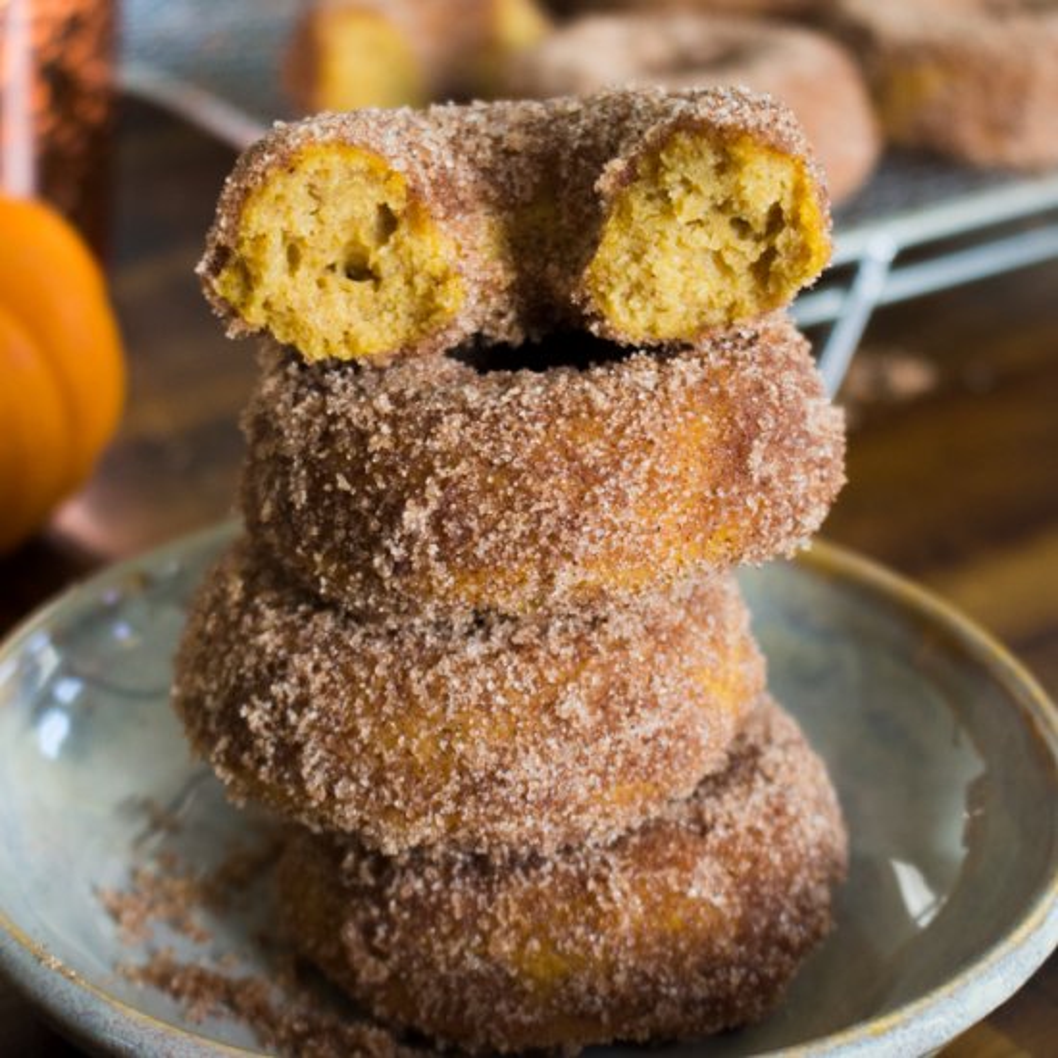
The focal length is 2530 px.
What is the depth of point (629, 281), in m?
0.287
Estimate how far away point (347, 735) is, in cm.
29.7
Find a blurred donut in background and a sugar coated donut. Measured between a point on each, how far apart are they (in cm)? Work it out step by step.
Blurred donut in background: at (716, 62), depth ~ 57.3 cm
Sugar coated donut: at (518, 222), depth ~ 30.0 cm
Offset across the image ~ 8.2 cm
Depth offset = 57.3 - 30.0 = 27.3 cm
Straight-line distance = sqrt(offset across the image**2 + depth offset**2) = sqrt(8.2**2 + 27.3**2) = 28.5 cm
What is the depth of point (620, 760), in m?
0.298
